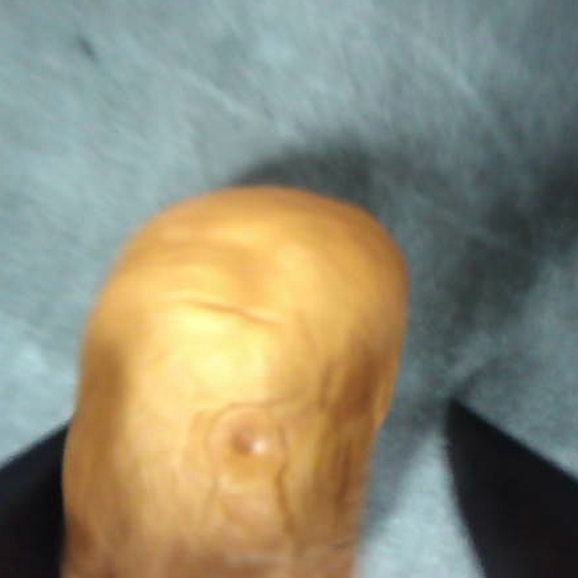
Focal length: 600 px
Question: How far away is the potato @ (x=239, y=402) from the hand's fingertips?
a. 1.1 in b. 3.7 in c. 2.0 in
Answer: c

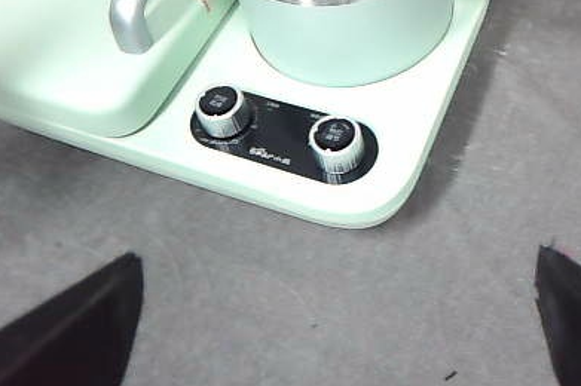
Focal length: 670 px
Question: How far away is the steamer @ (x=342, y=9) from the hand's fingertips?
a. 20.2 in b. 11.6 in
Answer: b

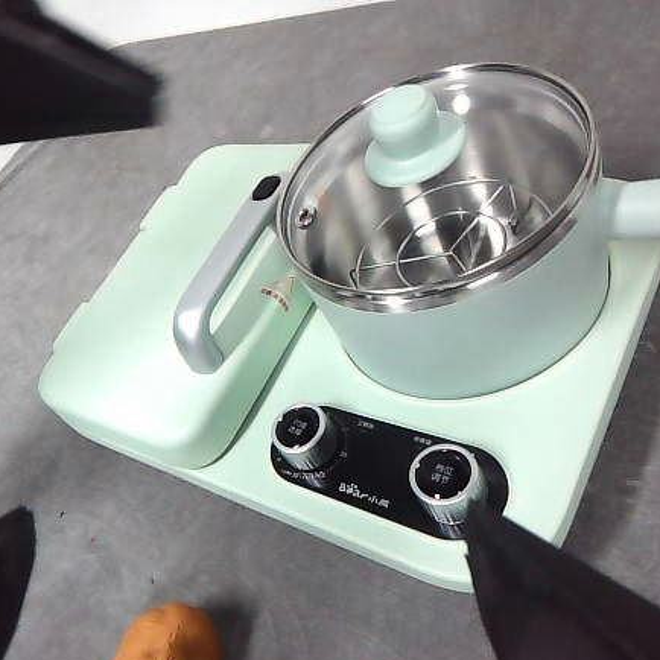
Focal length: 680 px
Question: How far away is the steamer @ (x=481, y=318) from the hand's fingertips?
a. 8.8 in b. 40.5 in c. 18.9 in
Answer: a

